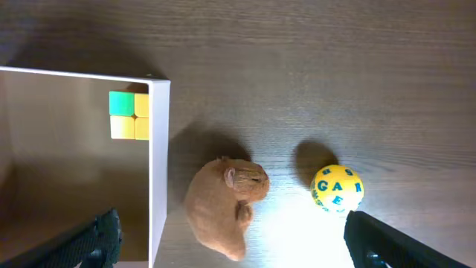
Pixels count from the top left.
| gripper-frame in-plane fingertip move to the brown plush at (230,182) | 0.01 meters to the left, then 0.09 meters down |
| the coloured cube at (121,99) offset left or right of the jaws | 0.12 meters to the left |
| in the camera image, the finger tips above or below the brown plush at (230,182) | below |
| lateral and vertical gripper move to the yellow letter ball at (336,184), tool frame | 0.12 meters to the right, then 0.11 meters down |
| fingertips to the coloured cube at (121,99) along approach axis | 0.17 meters |
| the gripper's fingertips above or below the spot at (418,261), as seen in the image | above |
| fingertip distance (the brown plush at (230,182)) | 0.17 meters |
